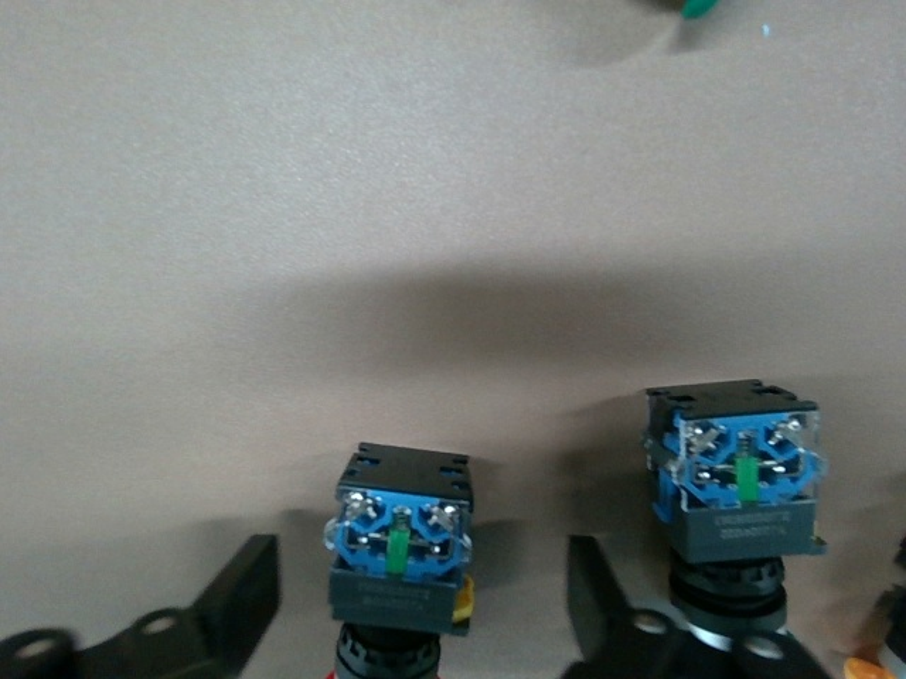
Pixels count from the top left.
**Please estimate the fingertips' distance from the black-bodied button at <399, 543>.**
Around 30 mm

